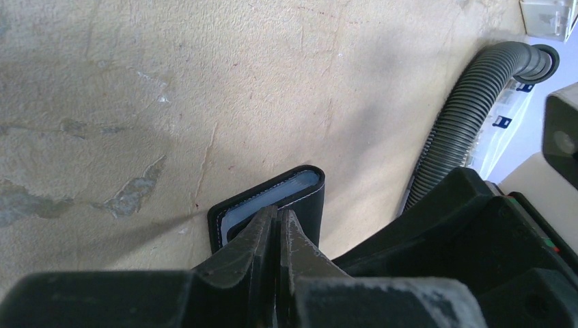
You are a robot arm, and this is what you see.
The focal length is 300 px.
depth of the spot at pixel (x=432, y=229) 14.8 cm.
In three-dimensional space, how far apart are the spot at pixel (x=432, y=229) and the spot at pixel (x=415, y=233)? 0.9 cm.
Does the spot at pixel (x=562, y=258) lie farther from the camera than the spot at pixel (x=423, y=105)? No.
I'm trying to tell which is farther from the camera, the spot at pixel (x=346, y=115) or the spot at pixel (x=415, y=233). The spot at pixel (x=346, y=115).
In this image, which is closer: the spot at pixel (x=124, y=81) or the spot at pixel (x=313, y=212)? The spot at pixel (x=124, y=81).
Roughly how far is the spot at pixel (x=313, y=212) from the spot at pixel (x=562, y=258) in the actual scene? 11.5 cm.
